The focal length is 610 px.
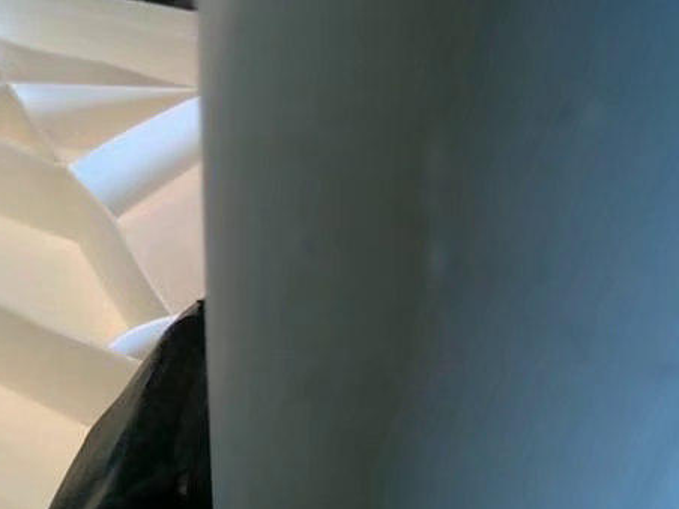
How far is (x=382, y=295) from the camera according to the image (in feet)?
0.158

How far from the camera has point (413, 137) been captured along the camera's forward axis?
0.044m

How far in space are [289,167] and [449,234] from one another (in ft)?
0.045

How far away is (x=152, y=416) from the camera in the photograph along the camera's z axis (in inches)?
2.47

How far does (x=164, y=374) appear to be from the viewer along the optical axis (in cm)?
6.7

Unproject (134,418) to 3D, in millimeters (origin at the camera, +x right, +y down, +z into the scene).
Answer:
(-22, 17, 63)

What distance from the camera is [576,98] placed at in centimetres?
4.2

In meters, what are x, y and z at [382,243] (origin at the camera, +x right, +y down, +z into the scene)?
(0.003, -0.001, 0.047)

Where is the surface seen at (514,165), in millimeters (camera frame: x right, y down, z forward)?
(13, -6, 43)

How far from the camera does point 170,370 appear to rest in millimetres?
67

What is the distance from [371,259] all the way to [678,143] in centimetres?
2.4

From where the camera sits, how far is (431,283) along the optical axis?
47 millimetres

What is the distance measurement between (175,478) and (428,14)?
0.048 meters

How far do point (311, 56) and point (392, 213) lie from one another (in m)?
0.013

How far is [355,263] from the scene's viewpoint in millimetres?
48

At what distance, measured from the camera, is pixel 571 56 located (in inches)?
1.62
